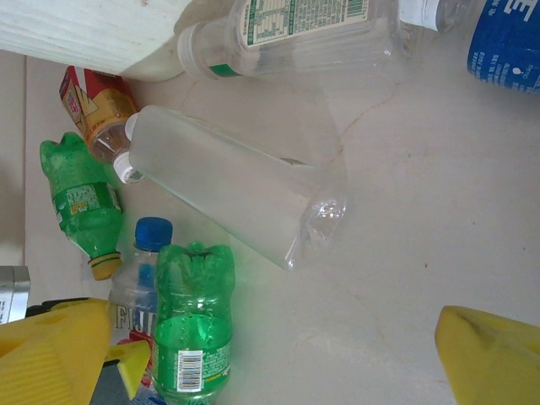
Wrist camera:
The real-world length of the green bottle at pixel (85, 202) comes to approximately 0.16 metres.
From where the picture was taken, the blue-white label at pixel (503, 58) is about 0.13 metres away.
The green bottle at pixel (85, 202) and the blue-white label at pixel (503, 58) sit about 0.35 metres from each other.
